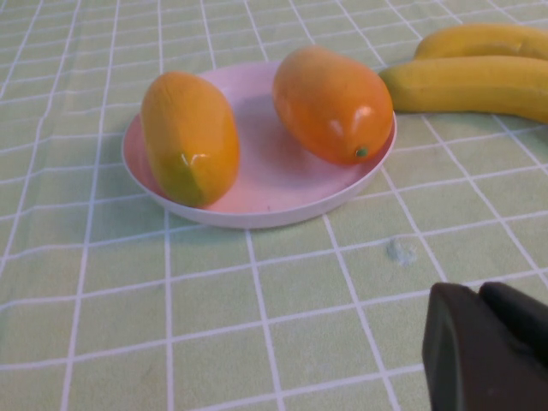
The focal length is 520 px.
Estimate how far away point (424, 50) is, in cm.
43.7
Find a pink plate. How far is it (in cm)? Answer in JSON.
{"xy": [258, 163], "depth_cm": 37.4}
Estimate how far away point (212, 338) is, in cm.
26.9
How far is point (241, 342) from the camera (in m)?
0.266
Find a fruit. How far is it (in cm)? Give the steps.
Location: (190, 138)
Edges: (145, 145), (236, 132)
Span in pixels = sqrt((236 - 145)^2 + (145 - 132)^2) = 92 px
Real span: about 5.6 cm
Distance = focal length * real span / span in pixels = 520 * 5.6 / 92 = 31.7 cm
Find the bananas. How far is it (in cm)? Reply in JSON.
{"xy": [471, 84], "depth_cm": 37.9}
